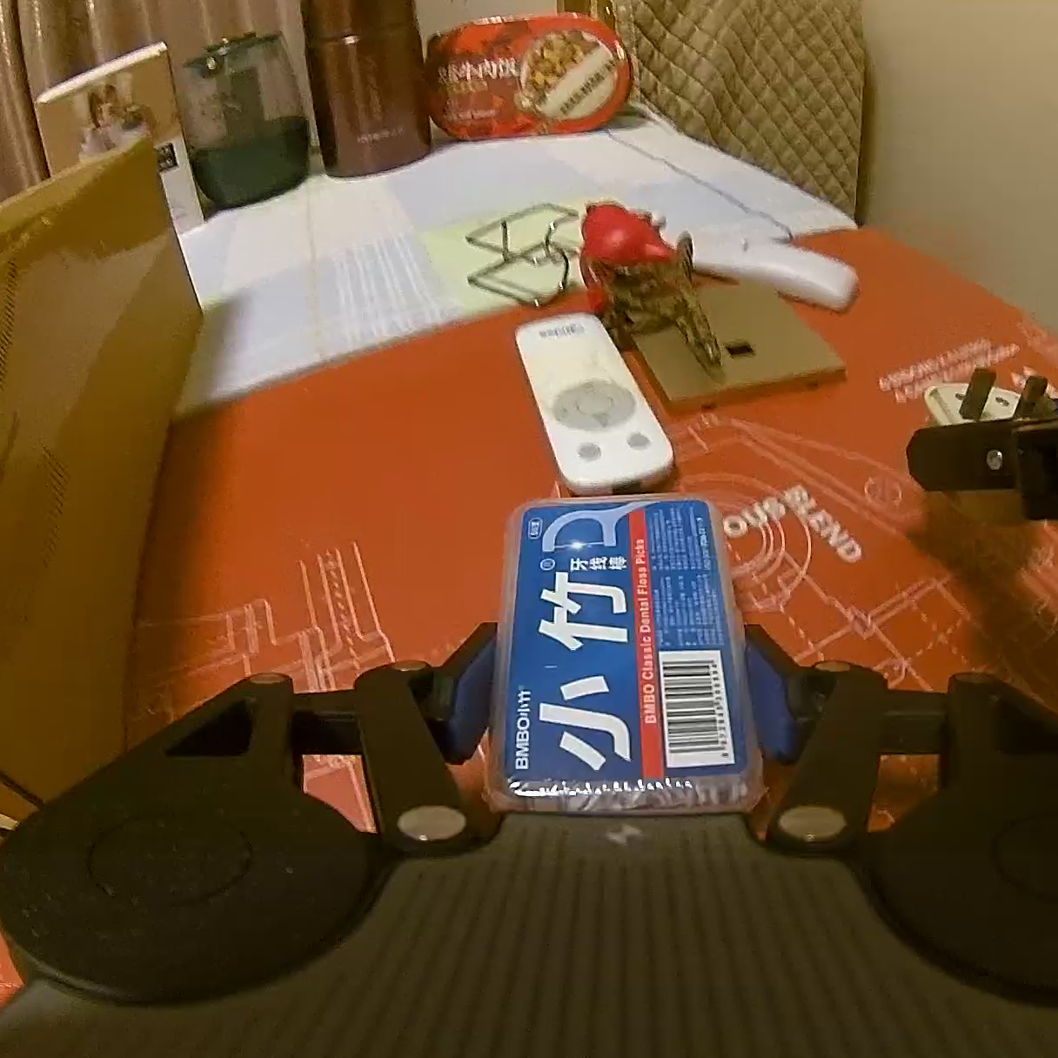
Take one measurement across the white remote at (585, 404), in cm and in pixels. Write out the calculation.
Physical size ≈ 4.1 cm
Opposite edges: (542, 419), (638, 387)
Size in pixels = sqrt((638 - 542)^2 + (419 - 387)^2) = 101 px
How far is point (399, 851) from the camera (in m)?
0.06
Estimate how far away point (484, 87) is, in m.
0.55
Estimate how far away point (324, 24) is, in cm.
42.8
